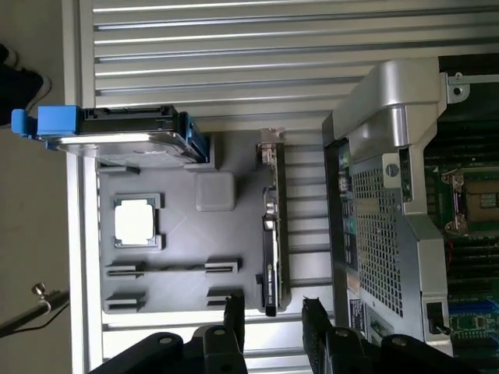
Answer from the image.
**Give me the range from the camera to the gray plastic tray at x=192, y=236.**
35.7 cm

